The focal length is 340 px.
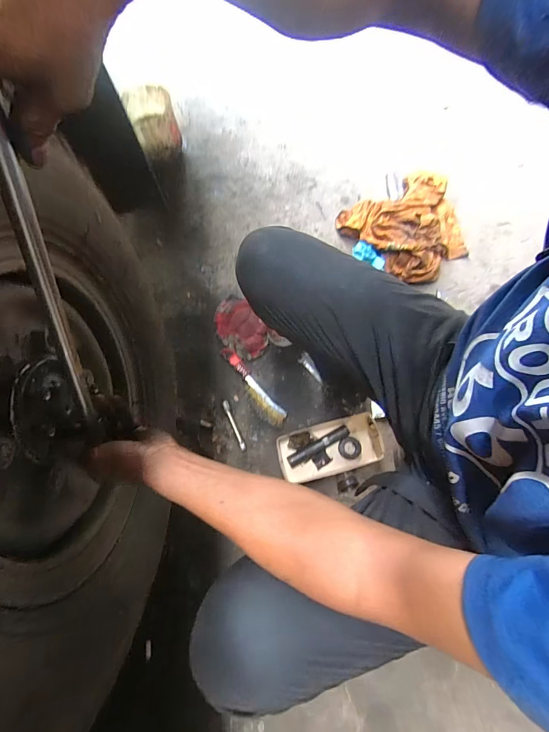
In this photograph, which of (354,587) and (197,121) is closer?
(354,587)

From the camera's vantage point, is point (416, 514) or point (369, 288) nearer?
point (416, 514)

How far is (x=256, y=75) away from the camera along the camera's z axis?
2.924 feet

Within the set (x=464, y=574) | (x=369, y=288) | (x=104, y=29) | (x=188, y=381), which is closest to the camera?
(x=104, y=29)

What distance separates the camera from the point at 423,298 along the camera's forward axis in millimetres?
468

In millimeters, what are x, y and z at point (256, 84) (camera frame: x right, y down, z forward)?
(-50, -758, 921)

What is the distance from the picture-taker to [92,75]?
7.39 inches

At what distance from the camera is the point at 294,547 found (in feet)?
0.988

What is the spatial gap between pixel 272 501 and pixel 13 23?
1.162ft

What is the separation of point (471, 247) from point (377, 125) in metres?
0.492

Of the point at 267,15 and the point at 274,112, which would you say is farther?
the point at 274,112

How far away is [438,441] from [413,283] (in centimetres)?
60.7

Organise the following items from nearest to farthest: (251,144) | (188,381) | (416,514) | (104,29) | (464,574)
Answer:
(104,29) → (464,574) → (416,514) → (188,381) → (251,144)

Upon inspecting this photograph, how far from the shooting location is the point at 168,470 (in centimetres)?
36.7

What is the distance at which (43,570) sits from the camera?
361 millimetres

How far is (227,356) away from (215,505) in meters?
0.554

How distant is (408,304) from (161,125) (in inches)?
35.23

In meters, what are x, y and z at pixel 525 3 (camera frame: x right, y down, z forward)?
(0.144, -0.208, 0.197)

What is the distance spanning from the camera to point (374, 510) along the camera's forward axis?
1.363 feet

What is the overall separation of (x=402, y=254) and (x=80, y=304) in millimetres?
748

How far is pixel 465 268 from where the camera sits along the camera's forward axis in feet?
3.040

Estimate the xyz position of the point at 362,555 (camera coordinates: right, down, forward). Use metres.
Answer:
(0.073, 0.158, 0.285)

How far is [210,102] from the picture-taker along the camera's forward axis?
989 mm
